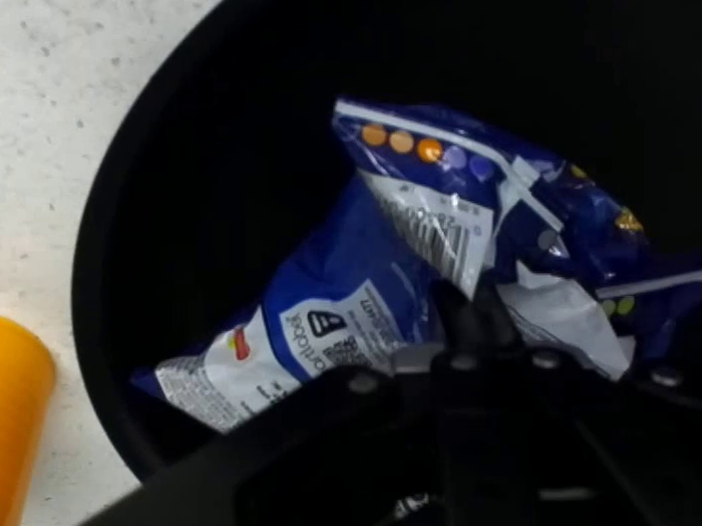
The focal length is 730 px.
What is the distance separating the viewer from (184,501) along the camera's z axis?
0.302ft

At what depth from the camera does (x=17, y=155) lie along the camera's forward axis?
23.7 centimetres

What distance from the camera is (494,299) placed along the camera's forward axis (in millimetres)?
155

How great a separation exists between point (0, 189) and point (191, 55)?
4.82 inches

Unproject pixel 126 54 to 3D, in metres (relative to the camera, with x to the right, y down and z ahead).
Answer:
(-0.069, -0.064, 0.219)

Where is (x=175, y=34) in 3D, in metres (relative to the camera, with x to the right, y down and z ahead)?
(-0.053, -0.069, 0.217)

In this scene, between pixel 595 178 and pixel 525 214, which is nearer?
pixel 525 214

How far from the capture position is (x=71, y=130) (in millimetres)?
233

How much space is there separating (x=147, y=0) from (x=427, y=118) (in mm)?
100

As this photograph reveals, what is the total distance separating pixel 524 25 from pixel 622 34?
3.0 centimetres

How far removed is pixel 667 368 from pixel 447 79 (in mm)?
128

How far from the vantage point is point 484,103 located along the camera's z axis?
0.231 metres

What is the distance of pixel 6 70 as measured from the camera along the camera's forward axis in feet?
0.723

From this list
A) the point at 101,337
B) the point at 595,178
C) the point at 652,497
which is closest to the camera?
the point at 652,497

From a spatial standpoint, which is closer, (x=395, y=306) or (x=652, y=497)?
(x=652, y=497)

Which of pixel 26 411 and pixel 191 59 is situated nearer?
pixel 191 59

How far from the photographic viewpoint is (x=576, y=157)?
0.244 metres

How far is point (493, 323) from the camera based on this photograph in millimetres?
147

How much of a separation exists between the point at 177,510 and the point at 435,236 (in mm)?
88

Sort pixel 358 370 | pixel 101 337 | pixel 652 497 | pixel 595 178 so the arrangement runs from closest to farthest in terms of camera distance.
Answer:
pixel 652 497 < pixel 358 370 < pixel 101 337 < pixel 595 178

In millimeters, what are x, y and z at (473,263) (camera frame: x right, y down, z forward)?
(26, 0, 156)

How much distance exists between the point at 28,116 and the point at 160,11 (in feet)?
0.186

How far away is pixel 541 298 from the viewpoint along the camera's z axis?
6.31 inches
